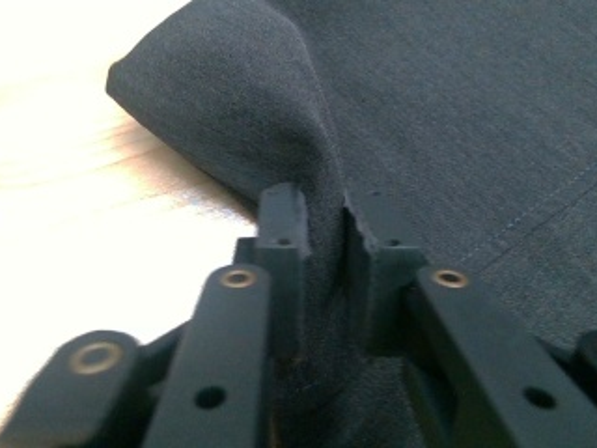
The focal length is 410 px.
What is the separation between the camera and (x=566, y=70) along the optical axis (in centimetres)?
16.6

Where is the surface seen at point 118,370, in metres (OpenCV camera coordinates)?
(-0.025, 0.021, 0.056)

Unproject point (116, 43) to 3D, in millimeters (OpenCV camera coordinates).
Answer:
(-65, -64, 142)

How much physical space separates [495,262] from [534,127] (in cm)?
6.5

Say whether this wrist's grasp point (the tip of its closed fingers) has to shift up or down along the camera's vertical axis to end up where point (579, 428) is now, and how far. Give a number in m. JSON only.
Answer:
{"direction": "down", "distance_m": 0.021}

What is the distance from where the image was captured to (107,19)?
0.476 ft

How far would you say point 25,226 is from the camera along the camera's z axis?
11.8 centimetres

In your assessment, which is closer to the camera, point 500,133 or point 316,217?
point 316,217

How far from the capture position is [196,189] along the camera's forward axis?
0.380 feet

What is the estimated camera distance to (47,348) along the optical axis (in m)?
0.109

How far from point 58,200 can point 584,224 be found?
17.5 cm

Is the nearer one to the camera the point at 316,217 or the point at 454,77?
the point at 316,217

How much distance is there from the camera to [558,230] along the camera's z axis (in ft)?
0.461

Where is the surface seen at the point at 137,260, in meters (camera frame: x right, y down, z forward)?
(-0.047, 0.011, 0.118)

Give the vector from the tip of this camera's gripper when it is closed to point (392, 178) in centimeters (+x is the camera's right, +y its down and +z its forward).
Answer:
(2.2, -1.7, 2.3)

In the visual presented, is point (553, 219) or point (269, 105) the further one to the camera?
point (553, 219)

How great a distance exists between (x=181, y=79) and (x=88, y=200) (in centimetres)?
5.0

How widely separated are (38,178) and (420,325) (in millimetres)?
118

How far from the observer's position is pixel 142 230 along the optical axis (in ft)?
0.398

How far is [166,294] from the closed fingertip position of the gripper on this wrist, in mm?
50

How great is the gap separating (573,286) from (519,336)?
3.64 inches

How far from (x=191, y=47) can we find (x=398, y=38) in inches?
3.90

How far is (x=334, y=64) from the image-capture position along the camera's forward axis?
6.15 inches

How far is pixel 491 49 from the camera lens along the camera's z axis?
16.7 centimetres

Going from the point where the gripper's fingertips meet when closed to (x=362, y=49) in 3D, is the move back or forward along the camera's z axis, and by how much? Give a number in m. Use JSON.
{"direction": "forward", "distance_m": 0.050}
